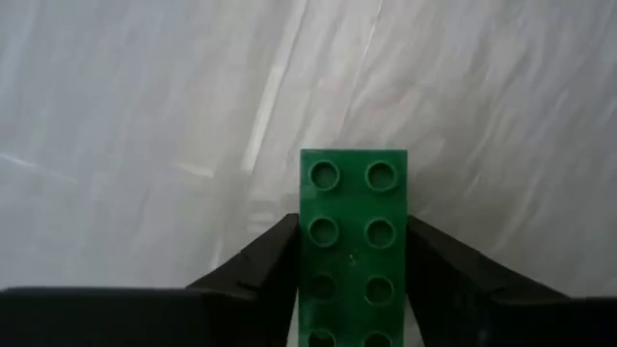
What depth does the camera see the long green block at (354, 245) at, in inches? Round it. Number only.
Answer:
4
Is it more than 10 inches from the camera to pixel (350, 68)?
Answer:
No.
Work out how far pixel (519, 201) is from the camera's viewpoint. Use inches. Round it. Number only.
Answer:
4
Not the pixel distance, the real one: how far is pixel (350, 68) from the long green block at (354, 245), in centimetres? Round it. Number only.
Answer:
7
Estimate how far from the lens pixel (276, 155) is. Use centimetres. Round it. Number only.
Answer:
12
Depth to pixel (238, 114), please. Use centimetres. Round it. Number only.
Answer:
12
